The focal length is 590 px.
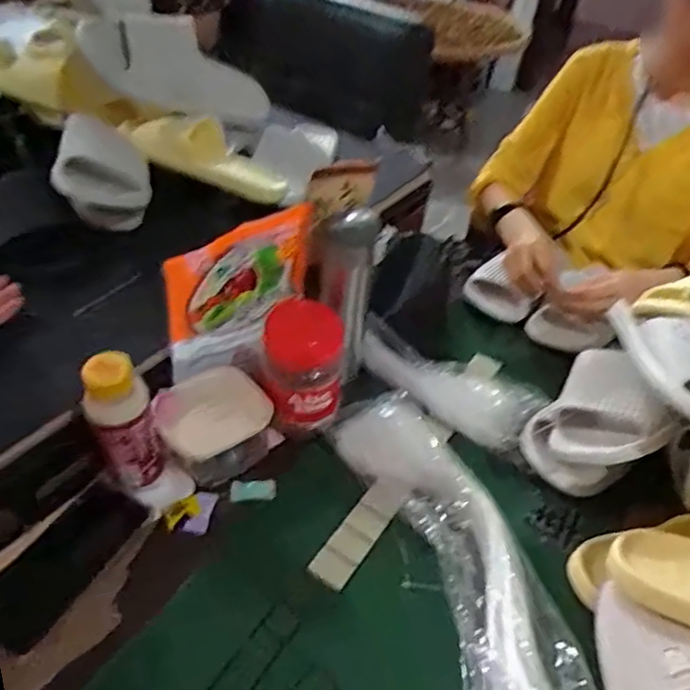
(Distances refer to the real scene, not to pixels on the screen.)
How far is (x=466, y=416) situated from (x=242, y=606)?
1.084ft

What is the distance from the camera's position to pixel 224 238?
55.9 centimetres

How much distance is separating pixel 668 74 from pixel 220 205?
70.4cm

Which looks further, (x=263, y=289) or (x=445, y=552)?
(x=263, y=289)

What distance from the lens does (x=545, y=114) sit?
3.378 feet

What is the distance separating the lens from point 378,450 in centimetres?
64.8

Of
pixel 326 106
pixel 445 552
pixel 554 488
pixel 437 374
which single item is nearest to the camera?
pixel 445 552

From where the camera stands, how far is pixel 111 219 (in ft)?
2.382

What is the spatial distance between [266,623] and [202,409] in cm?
22.1

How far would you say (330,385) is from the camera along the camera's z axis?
640 mm

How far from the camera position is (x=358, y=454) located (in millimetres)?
649

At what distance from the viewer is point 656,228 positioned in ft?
3.252

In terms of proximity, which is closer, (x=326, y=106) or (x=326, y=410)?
(x=326, y=410)

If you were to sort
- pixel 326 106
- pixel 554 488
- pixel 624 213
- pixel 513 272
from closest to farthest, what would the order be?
1. pixel 554 488
2. pixel 513 272
3. pixel 624 213
4. pixel 326 106

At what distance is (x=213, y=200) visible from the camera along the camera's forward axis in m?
0.848

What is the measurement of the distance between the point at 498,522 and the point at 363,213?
344mm

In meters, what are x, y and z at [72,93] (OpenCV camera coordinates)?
(-0.420, -0.388, 0.909)

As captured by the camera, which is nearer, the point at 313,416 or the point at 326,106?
the point at 313,416

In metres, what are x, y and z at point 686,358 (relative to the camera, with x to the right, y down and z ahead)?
(0.307, 0.012, 0.530)

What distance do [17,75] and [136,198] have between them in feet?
1.205

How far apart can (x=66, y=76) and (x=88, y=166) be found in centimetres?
28.1

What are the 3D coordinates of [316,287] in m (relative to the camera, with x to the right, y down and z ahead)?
(-0.033, -0.067, 0.681)

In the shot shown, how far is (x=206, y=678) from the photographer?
1.624ft
